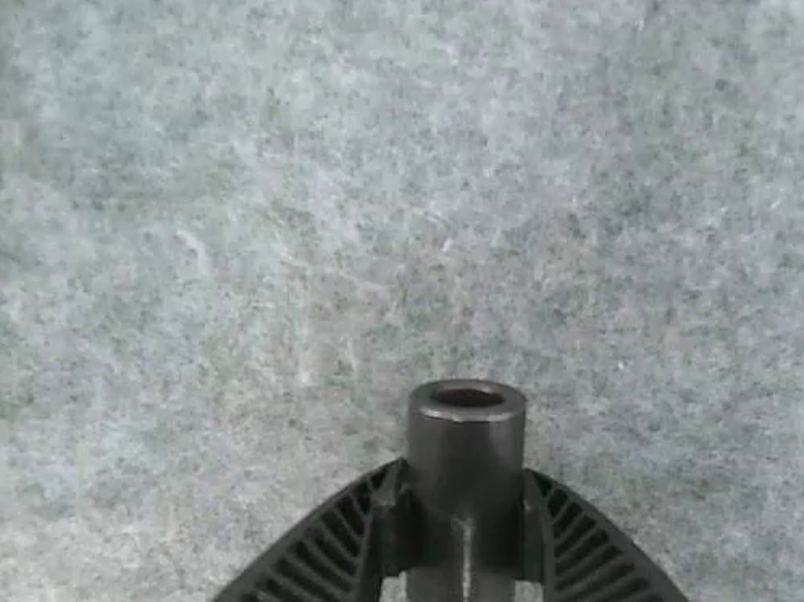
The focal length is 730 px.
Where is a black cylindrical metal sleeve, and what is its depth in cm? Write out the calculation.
Location: (465, 425)
Edges: (414, 498), (520, 502)
Size in the image = √((520 − 414)² + (502 − 498)²) = 106 px
Physical size ≈ 1.8 cm
Depth = focal length × physical size / size in the image = 730 × 1.8 / 106 = 12.4 cm
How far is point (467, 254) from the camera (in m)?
0.14
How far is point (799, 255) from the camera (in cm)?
14.1
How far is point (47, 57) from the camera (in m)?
0.15
